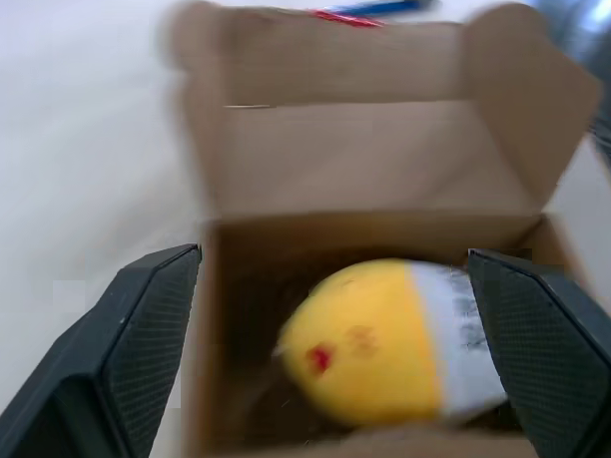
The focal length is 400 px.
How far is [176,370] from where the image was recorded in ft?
0.271

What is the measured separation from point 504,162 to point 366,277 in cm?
10.7

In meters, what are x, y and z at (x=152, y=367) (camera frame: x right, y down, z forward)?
(-0.027, 0.025, 0.069)

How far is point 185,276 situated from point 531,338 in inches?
2.86

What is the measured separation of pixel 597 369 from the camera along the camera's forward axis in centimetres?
5.8

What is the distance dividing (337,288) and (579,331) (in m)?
0.102

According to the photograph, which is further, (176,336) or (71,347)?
(176,336)

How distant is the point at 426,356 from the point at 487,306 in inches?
2.08

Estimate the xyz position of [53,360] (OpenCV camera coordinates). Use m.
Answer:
(-0.037, 0.019, 0.057)

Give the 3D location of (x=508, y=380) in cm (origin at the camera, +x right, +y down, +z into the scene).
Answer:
(4.2, 3.2, 8.1)

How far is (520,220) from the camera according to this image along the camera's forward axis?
0.589 feet

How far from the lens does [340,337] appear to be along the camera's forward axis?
0.475 ft

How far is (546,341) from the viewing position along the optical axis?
6.8cm

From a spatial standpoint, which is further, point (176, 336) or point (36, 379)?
point (176, 336)

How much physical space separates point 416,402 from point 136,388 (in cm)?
10.1

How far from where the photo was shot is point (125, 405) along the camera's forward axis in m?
0.060

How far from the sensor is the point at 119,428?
0.060 meters

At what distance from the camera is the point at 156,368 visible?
7.1 cm

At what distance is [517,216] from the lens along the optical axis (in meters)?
0.179
